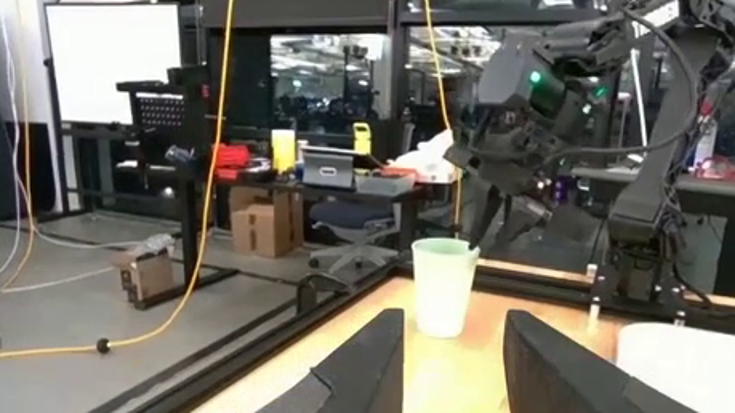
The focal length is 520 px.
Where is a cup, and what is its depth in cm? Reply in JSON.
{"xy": [442, 255], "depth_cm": 60.3}
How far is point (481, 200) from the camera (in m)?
0.602
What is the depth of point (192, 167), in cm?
231.0
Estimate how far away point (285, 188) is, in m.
2.251
